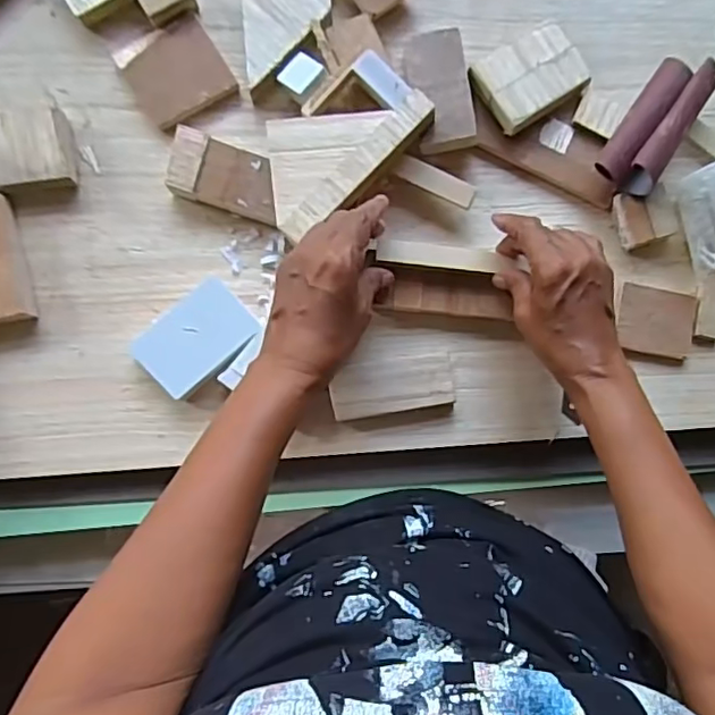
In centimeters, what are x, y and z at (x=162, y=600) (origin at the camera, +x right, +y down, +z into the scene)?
(-9.1, 11.9, 31.4)

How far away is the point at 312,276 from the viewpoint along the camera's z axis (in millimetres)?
407

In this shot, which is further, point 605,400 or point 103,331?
point 103,331

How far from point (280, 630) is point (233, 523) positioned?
7.9cm

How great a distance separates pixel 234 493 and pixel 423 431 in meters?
0.178

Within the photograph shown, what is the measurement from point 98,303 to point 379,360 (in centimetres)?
20.2

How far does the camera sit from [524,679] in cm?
21.0

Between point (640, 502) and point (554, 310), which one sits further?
point (554, 310)

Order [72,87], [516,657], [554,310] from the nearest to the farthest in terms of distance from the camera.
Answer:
[516,657]
[554,310]
[72,87]

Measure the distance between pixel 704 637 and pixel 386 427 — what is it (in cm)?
26.1

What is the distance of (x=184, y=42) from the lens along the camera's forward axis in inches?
19.96

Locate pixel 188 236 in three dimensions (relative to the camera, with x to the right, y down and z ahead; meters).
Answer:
(-0.114, -0.082, 0.504)

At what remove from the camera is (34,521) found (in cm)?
49.8

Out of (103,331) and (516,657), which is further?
(103,331)

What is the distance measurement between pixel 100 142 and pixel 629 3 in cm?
40.6

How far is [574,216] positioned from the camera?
488 mm

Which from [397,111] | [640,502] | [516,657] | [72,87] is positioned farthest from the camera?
[72,87]

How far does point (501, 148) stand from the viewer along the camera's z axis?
0.492m

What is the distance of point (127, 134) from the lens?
51.2 centimetres

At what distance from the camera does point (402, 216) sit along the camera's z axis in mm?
496

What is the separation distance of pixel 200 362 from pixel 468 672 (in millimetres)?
314

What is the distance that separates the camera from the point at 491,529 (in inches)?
14.91

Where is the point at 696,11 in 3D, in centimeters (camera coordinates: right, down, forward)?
(26.9, -26.9, 50.2)
